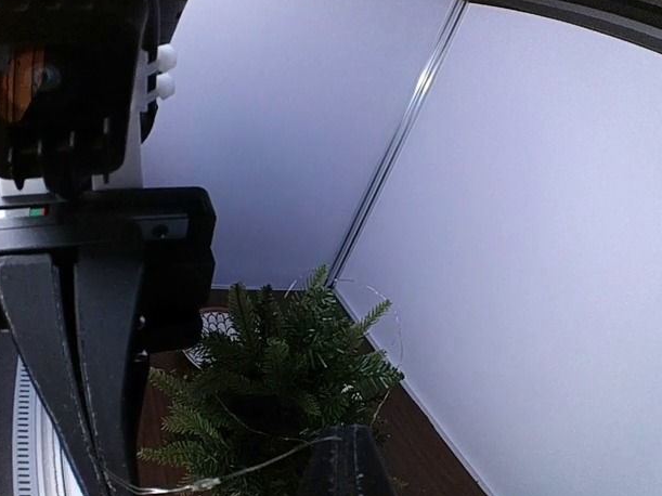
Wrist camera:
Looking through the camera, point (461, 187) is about 32.0 inches away.
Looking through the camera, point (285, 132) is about 32.5 inches away.
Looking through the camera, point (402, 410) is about 30.7 inches away.
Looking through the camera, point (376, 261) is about 40.4 inches away.
